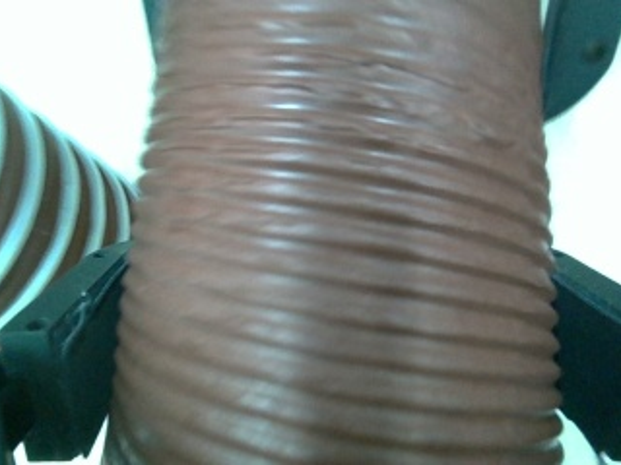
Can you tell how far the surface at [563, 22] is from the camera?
64 millimeters
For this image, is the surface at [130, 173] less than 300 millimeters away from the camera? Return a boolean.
true
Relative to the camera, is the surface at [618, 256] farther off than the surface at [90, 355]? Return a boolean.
true
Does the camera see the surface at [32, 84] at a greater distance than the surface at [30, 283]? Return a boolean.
true
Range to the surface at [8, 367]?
60 millimeters
